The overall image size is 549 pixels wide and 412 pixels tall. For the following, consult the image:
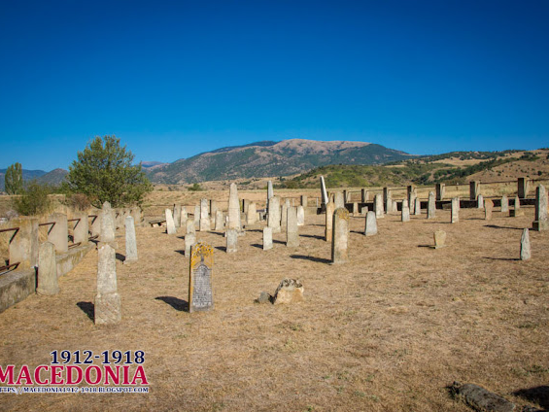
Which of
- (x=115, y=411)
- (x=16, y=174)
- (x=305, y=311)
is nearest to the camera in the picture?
(x=115, y=411)

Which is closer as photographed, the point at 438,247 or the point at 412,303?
the point at 412,303

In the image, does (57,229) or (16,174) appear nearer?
(57,229)

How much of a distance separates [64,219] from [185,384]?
980 cm

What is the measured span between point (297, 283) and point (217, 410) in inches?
173

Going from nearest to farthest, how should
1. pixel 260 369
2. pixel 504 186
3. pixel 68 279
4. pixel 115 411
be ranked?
1. pixel 115 411
2. pixel 260 369
3. pixel 68 279
4. pixel 504 186

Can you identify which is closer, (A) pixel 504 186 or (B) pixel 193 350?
(B) pixel 193 350

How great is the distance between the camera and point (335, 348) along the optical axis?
5.99m

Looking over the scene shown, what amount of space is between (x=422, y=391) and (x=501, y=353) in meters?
1.75

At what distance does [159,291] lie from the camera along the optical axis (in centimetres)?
1003

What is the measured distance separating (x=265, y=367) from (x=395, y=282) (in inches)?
217

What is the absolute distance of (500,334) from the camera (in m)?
6.03

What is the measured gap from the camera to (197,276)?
320 inches

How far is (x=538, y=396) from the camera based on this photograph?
4.25 meters

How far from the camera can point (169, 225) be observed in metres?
20.0

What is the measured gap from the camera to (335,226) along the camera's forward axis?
1216cm

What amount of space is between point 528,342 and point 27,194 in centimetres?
3247

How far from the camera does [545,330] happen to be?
19.7ft

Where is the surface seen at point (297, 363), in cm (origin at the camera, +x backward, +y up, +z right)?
(-551, -235, 35)

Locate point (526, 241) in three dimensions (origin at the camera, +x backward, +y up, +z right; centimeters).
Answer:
(-1054, -103, 730)

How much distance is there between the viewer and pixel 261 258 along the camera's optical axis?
13862 millimetres

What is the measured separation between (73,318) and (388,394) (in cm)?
655

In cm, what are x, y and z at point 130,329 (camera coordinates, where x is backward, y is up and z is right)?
(-719, -238, -275)
